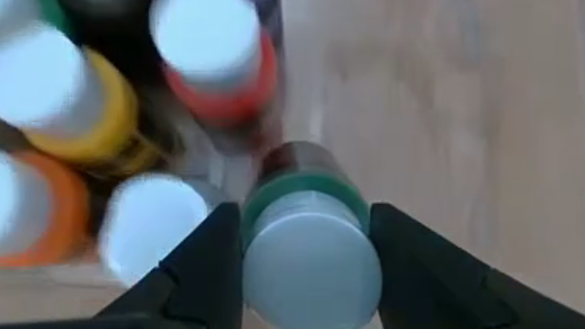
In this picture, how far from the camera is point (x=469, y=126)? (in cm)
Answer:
about 22.4 cm
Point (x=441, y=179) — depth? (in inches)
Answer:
about 8.7 in
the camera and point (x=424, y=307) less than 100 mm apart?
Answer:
yep
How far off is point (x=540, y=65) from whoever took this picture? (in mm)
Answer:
about 229 mm
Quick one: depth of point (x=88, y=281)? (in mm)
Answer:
about 213 mm
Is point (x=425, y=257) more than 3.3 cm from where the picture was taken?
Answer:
yep
